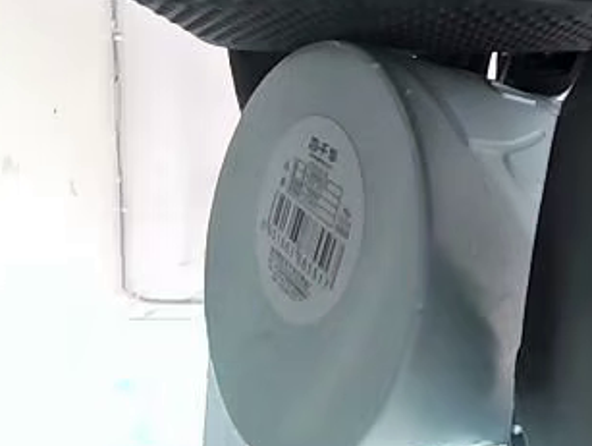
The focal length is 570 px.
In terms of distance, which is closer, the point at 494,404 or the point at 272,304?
the point at 494,404

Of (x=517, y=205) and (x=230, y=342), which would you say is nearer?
(x=517, y=205)

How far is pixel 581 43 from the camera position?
0.07 meters

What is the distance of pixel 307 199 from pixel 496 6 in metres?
0.04

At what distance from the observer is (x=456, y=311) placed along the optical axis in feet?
0.23

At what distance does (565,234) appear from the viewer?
58 mm

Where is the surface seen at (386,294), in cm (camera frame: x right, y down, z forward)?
(1.2, 0.9, 7.5)

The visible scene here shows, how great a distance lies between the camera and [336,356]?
8.2 cm

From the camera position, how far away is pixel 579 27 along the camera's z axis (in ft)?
0.22

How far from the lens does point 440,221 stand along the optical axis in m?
0.07

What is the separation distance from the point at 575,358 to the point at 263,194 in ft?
0.19

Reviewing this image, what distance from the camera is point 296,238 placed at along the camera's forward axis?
0.09 m

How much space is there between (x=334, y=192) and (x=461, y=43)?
0.03 m

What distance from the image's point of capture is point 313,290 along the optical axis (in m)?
0.09

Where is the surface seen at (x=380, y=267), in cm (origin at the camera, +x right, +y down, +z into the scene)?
(1.1, 0.6, 7.6)

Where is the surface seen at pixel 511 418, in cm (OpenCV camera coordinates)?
(2.9, 2.6, 7.5)

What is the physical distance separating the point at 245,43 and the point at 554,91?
0.166 ft

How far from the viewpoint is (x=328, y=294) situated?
84 millimetres

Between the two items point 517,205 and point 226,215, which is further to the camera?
point 226,215

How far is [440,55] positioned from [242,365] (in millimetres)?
61
